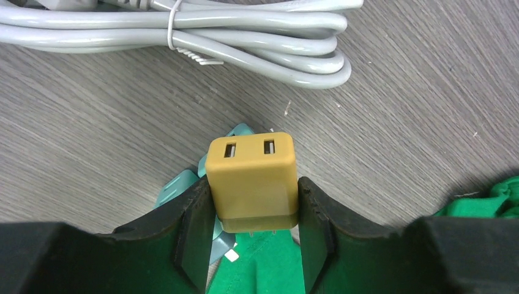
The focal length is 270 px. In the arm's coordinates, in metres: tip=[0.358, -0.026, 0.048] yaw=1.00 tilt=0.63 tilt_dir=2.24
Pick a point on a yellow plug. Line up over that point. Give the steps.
Yellow plug: at (251, 160)
Going straight down, the gripper lands at: (254, 180)
Gap right in the image ≈ -0.008 m
Gap up in the image ≈ 0.022 m
Image right, in the arm's axes = (cos(yaw), sin(yaw)) = (cos(1.00), sin(1.00)) = (0.540, 0.841)
Image up, in the arm's axes = (-sin(yaw), cos(yaw)) = (-0.841, 0.540)
Move = gap right × image right + gap up × image up = -0.008 × (0.540, 0.841) + 0.022 × (-0.841, 0.540) = (-0.023, 0.005) m
Target = tip + move = (0.358, -0.026) + (-0.023, 0.005) = (0.335, -0.021) m
Distance to move = √((-0.023)² + 0.005²) = 0.024 m
Lined up to begin with (within 0.02 m)? 0.024 ≥ 0.02, so no
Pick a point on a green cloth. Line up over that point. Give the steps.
Green cloth: at (265, 272)
Going straight down, the gripper lands at: (254, 180)
Gap right in the image ≈ 0.013 m
Gap up in the image ≈ -0.085 m
Image right, in the arm's axes = (cos(yaw), sin(yaw)) = (cos(1.00), sin(1.00)) = (0.540, 0.841)
Image up, in the arm's axes = (-sin(yaw), cos(yaw)) = (-0.841, 0.540)
Move = gap right × image right + gap up × image up = 0.013 × (0.540, 0.841) + (-0.085) × (-0.841, 0.540) = (0.079, -0.035) m
Target = tip + move = (0.358, -0.026) + (0.079, -0.035) = (0.437, -0.061) m
Distance to move = √(0.079² + (-0.035)²) = 0.086 m
Lined up to begin with (within 0.02 m)? 0.086 ≥ 0.02, so no
